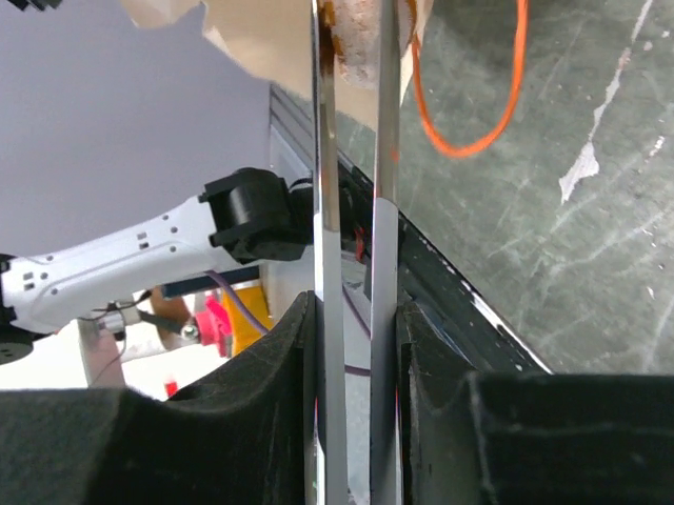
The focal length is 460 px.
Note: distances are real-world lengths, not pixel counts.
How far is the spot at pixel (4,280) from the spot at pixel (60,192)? Approx. 282 mm.
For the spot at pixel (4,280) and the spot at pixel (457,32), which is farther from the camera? The spot at pixel (4,280).
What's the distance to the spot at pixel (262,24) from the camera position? Approx. 242 mm.
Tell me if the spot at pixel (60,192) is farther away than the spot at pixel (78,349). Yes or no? No.
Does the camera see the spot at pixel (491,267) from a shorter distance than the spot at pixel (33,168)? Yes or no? Yes.
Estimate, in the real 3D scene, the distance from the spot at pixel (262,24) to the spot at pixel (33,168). Approx. 546 mm.
